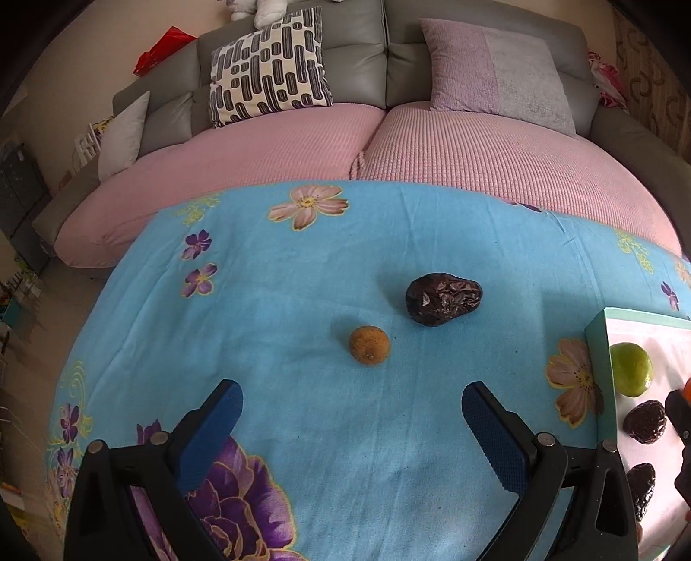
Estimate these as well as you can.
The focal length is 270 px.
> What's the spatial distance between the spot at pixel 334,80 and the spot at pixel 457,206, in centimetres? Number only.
67.9
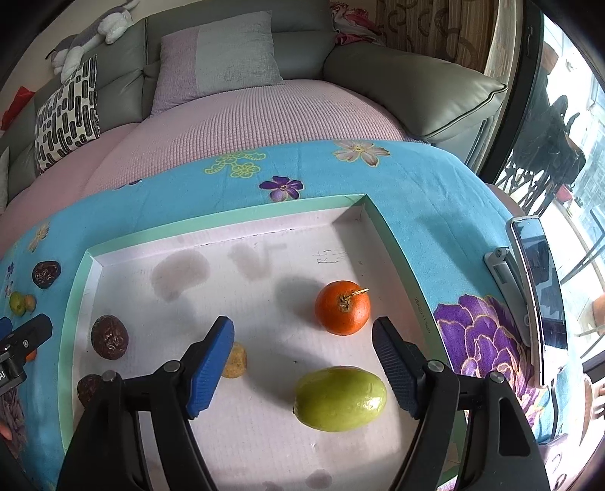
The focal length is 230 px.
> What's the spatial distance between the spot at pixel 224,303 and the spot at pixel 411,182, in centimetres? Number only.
24.8
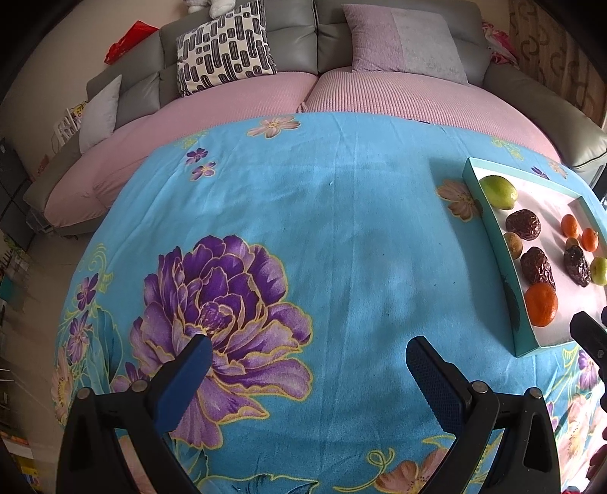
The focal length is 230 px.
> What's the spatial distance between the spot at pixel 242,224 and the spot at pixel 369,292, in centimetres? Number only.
14.1
